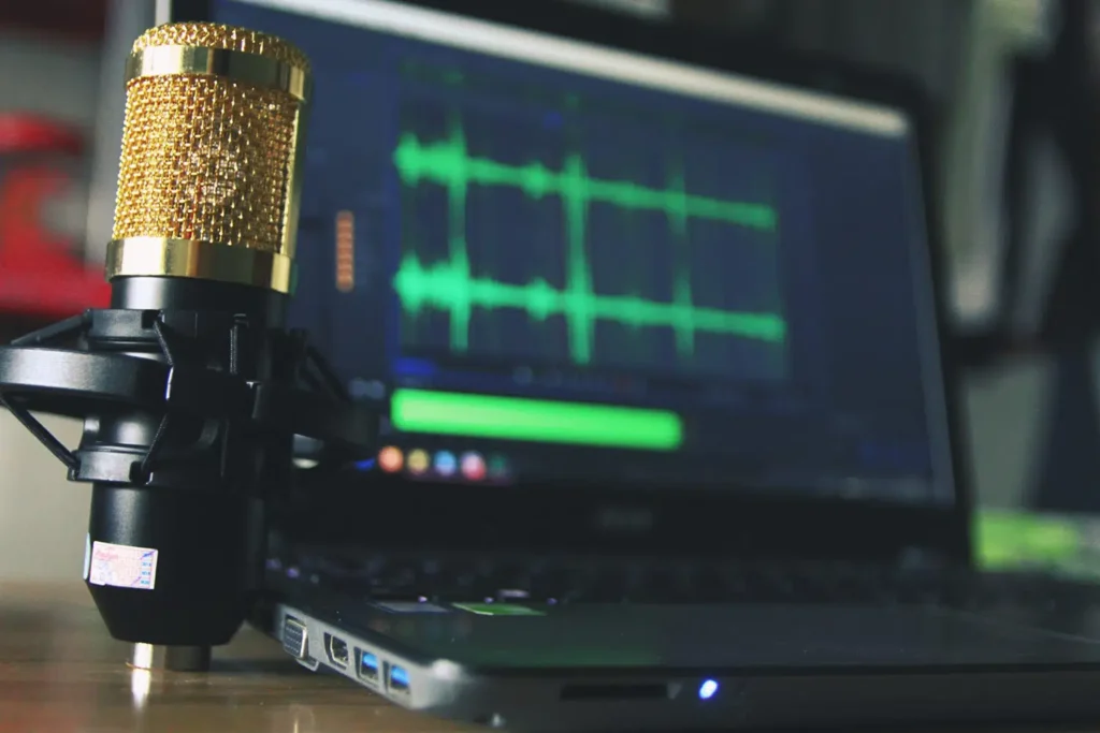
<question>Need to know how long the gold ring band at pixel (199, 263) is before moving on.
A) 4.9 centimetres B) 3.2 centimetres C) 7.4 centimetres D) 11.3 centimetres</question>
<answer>A)</answer>
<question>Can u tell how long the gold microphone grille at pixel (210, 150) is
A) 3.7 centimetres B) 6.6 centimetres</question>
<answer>B)</answer>
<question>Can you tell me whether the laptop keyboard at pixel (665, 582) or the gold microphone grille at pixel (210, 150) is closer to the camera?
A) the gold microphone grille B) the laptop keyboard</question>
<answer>A)</answer>
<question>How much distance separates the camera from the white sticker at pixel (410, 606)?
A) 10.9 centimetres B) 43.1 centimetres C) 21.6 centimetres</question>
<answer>B)</answer>
